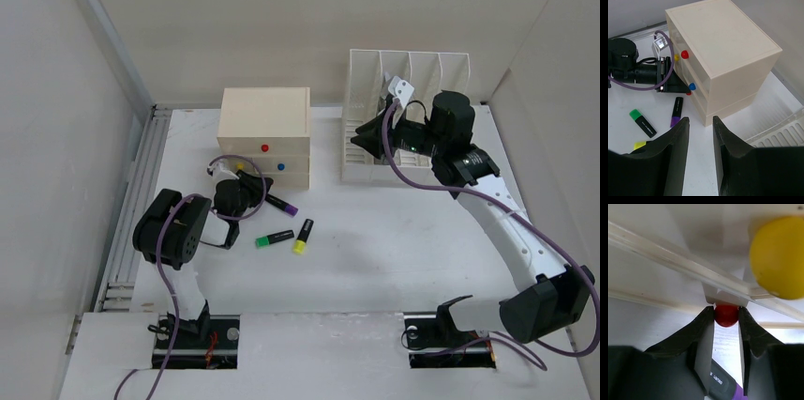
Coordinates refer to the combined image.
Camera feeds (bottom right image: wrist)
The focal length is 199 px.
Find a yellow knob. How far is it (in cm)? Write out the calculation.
Pixel: (793, 256)
Endpoints: (794, 215), (794, 299)
Size in the image = 299 - 215 = 84 px
Physical size ≈ 1.8 cm
Distance from the camera = focal length * physical size / size in the image = 199 * 1.8 / 84 = 4.3 cm
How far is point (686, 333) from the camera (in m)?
0.092
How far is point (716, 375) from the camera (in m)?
0.170
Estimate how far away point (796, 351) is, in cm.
3.3
